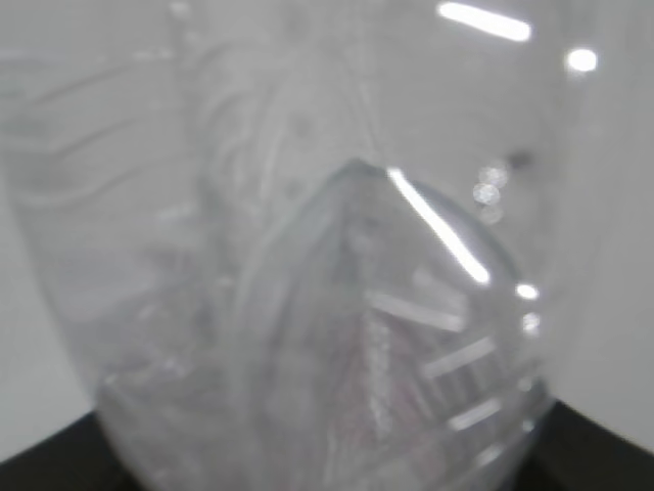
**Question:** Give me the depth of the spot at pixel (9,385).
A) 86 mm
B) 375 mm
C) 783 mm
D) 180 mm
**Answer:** D

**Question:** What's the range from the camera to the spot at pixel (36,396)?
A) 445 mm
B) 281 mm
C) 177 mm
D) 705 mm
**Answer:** C

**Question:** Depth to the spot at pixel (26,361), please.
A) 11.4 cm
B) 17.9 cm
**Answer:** B

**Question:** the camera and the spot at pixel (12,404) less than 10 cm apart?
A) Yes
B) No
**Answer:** B

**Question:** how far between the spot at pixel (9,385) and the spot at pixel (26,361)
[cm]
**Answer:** 1.1 cm

